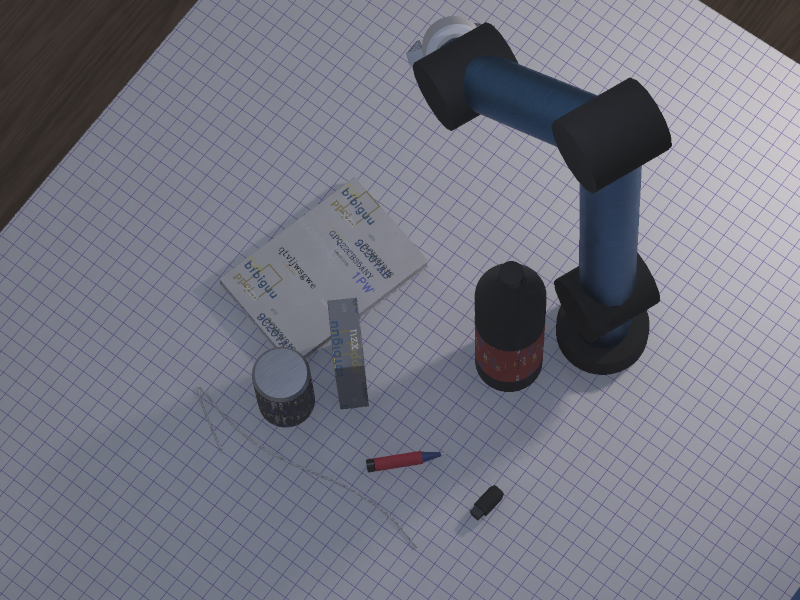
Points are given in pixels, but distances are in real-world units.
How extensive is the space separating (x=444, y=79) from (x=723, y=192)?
0.599 metres

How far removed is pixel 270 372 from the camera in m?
3.401

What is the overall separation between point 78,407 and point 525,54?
77.1 cm

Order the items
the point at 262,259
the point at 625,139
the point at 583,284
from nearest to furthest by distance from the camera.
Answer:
the point at 625,139, the point at 583,284, the point at 262,259

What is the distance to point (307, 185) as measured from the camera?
3.611m

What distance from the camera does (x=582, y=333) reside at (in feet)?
11.150

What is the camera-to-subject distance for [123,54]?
4594 mm

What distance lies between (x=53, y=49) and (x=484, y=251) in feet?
4.258

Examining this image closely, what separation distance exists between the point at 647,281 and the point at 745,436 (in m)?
0.268

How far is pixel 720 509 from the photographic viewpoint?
3436 mm

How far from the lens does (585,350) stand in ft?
11.417

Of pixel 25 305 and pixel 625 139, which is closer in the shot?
pixel 625 139

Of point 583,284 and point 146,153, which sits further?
point 146,153

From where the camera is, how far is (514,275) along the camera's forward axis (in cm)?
322.3

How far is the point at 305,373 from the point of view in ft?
11.154

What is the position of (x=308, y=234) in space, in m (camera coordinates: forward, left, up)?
(3.565, 0.121, 0.086)

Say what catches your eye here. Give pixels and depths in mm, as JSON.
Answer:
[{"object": "bottle", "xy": [509, 326], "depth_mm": 3279}, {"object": "box", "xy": [348, 353], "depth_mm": 3355}]

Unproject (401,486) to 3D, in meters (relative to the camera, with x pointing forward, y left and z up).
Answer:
(3.458, -0.002, -0.238)
